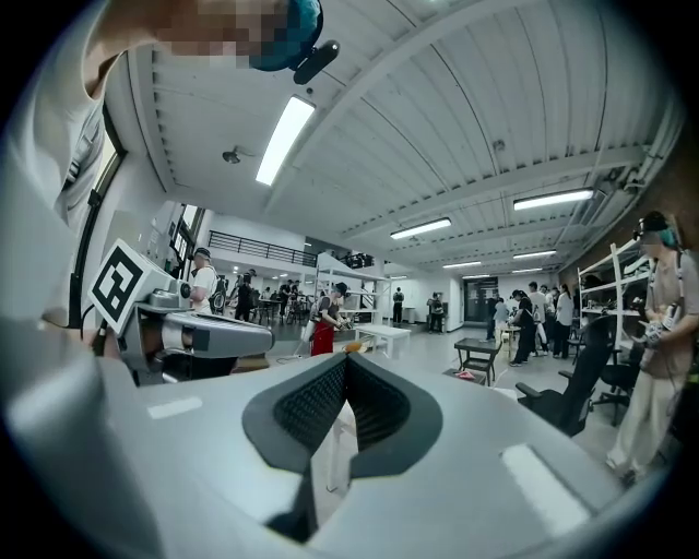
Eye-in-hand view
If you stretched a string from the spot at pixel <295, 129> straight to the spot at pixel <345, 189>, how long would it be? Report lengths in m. 1.459 m
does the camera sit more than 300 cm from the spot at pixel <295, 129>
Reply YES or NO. NO
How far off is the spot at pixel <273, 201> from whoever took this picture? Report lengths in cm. 245.9 cm
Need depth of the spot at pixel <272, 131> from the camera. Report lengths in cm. 136.6 cm
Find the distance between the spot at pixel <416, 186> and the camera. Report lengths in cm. 218.7 cm
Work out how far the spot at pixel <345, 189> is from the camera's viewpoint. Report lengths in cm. 244.2 cm
